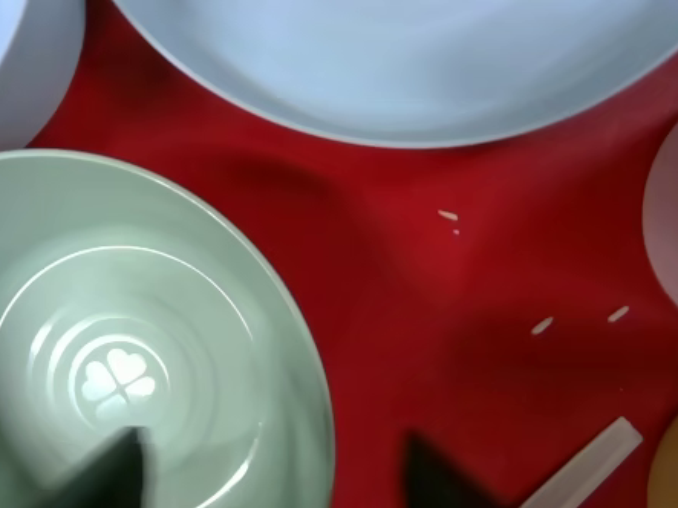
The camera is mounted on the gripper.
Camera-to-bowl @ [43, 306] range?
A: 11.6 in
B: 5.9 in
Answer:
B
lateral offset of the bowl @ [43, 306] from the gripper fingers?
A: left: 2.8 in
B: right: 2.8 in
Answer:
A
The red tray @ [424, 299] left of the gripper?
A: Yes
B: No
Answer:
B
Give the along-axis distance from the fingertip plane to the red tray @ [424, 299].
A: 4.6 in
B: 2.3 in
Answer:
B
